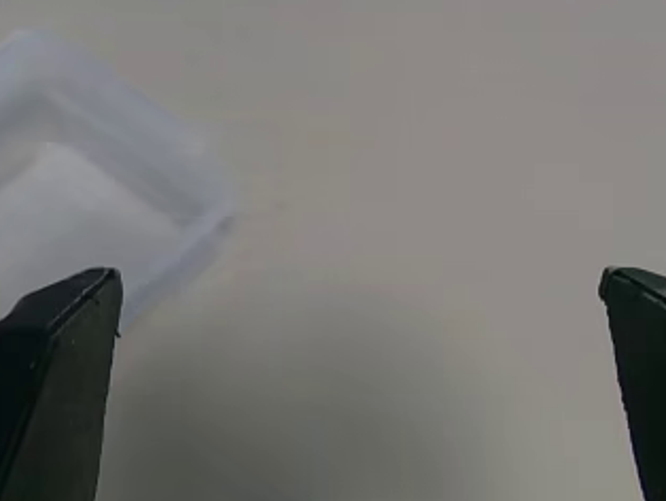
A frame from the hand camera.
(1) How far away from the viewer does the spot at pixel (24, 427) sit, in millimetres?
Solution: 83 mm
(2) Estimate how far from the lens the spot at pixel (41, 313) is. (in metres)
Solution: 0.101 m
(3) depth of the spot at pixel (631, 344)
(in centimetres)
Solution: 11.6 cm
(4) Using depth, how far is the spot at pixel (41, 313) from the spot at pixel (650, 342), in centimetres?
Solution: 7.8 cm
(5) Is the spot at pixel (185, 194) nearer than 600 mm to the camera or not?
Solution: yes
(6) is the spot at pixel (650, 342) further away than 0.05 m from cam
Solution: yes
